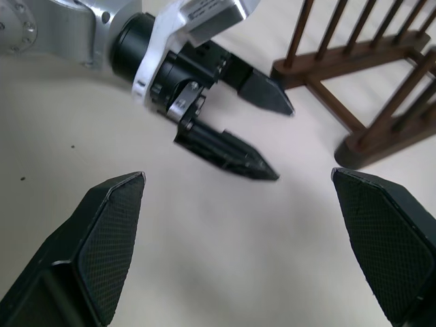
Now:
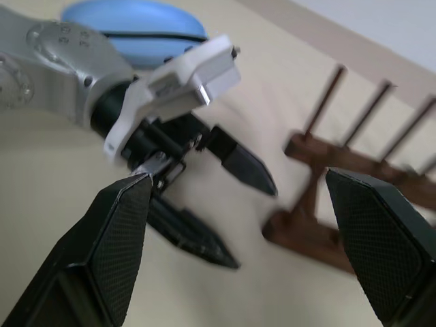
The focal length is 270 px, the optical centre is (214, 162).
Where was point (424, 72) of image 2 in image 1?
out of view
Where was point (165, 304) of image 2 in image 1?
[146, 124]
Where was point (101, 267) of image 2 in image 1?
on the gripper
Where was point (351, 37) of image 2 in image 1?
out of view
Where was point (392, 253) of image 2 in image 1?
on the gripper
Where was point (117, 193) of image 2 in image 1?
on the gripper
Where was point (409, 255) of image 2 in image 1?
on the gripper
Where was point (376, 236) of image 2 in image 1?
on the gripper
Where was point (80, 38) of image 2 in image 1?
out of view
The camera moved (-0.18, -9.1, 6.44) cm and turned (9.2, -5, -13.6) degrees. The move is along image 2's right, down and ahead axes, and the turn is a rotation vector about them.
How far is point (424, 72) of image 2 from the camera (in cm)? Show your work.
Same point in image 1: out of view, so can't triangulate
Estimated depth ≈ 50.7 cm
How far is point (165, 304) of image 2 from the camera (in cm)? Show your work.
Same point in image 1: (146, 124)
Lens distortion: small
With the camera's turn undone = (146, 124) rotated by (-9.2, 5, 13.6) degrees = (177, 156)
Shift in y = 156 − 304 = -148 px
Pixels from centre = 156 − 162 = -6 px
Depth = (focal length × move down − pixels from centre × move ahead) ÷ shift = (270 × (-9.1) − (-6) × 6.44) ÷ (-148) = (-2457 − (-38.64)) ÷ (-148) = -2418.36 ÷ (-148) = 16.3 cm
